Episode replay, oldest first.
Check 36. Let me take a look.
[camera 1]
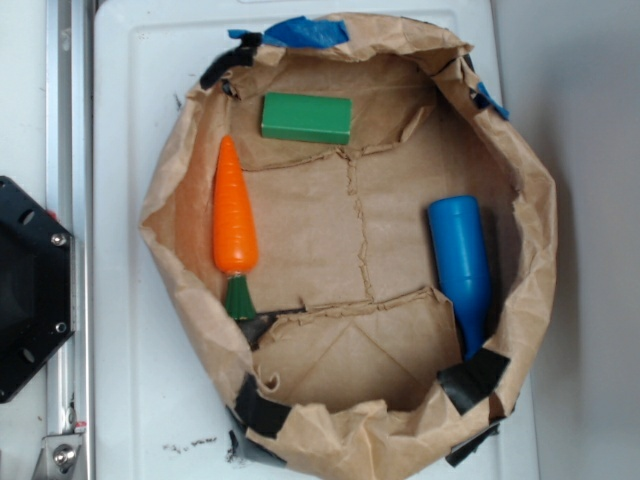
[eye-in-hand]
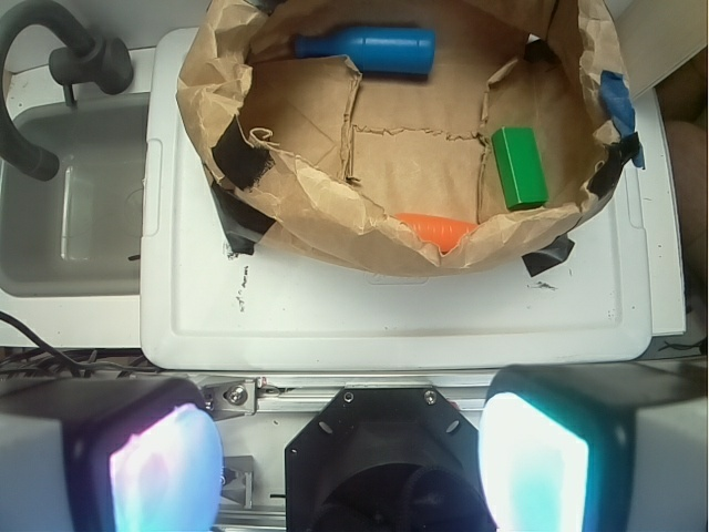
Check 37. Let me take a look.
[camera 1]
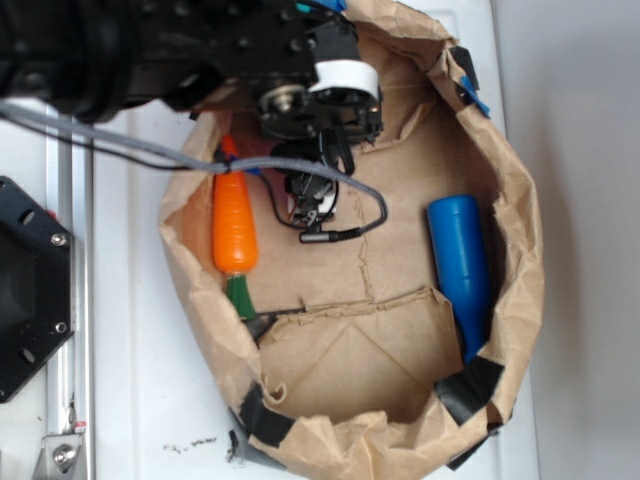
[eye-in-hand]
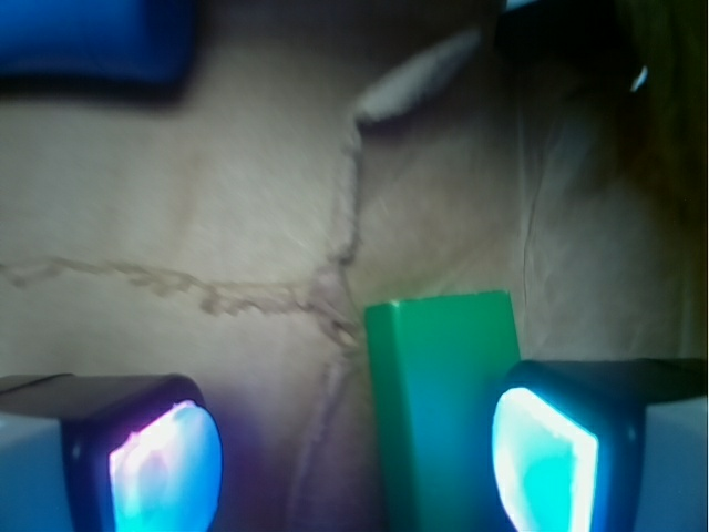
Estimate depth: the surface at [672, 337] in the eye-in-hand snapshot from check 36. 27.7 centimeters
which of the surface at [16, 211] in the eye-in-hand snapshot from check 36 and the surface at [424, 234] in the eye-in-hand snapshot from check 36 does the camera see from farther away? the surface at [16, 211] in the eye-in-hand snapshot from check 36
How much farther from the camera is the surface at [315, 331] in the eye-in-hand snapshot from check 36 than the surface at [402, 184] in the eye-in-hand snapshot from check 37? 19.3 centimeters
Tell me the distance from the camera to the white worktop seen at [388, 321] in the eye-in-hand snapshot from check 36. 27.8 centimeters
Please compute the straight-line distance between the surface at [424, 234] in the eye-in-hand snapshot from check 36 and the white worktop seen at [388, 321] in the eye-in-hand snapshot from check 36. 7.1 centimeters
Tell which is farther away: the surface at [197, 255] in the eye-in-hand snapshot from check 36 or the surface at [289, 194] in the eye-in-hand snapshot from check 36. the surface at [197, 255] in the eye-in-hand snapshot from check 36
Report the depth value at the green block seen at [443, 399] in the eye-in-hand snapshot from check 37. 6.7 centimeters
